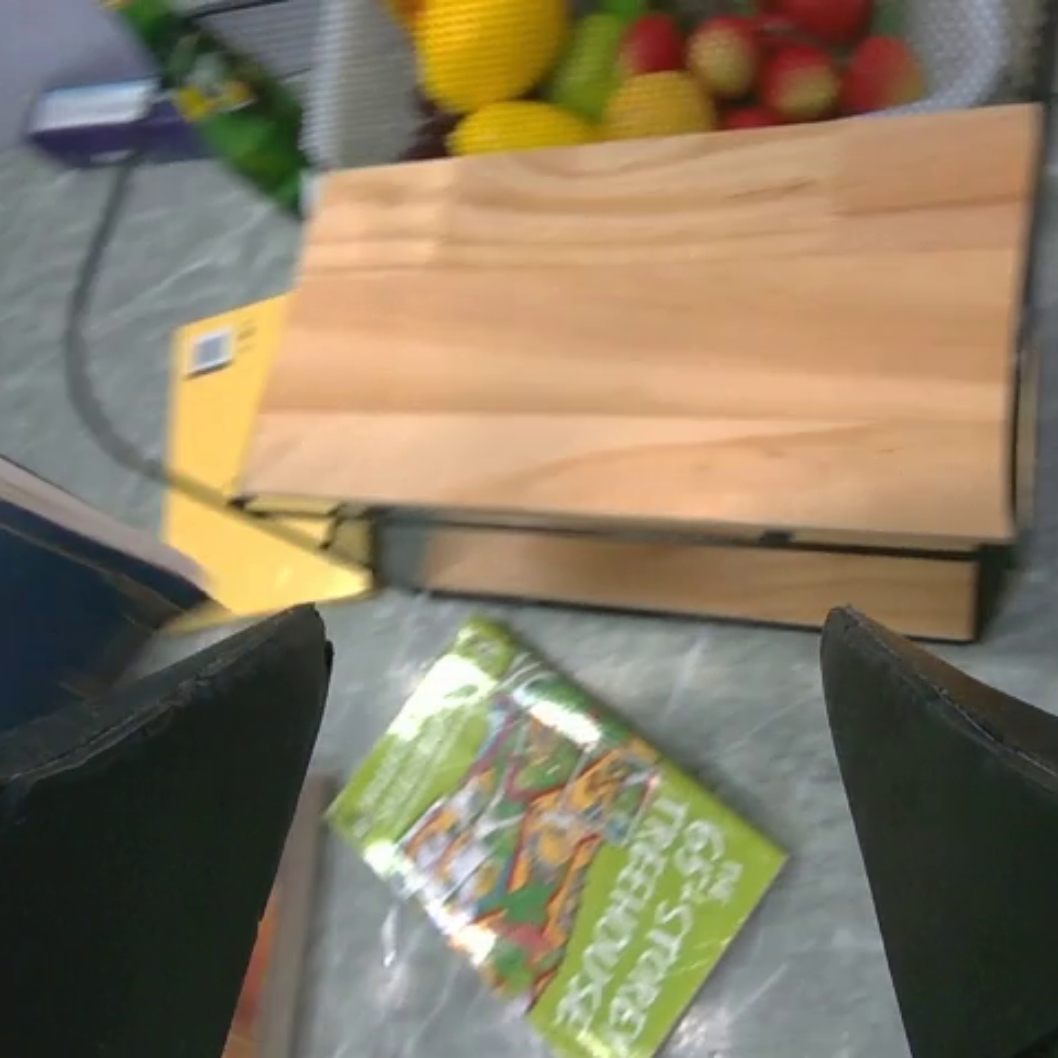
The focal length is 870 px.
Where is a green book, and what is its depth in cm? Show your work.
Position in the image: (567, 858)
Edge pixels: (394, 728), (704, 979)
Size in pixels = √((704 − 394)² + (979 − 728)²) = 399 px
Actual size ≈ 19.4 cm
Depth = focal length × actual size / size in pixels = 870 × 19.4 / 399 = 42.3 cm
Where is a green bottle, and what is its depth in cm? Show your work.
Position in the image: (239, 109)
Edge pixels: (188, 120), (250, 57)
Size in pixels = √((250 − 188)² + (120 − 57)²) = 88 px
Actual size ≈ 5.3 cm
Depth = focal length × actual size / size in pixels = 870 × 5.3 / 88 = 52.4 cm
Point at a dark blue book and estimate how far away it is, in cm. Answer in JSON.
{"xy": [18, 596], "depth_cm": 17.8}
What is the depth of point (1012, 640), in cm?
39.5
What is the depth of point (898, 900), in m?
0.111
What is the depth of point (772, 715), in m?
0.420
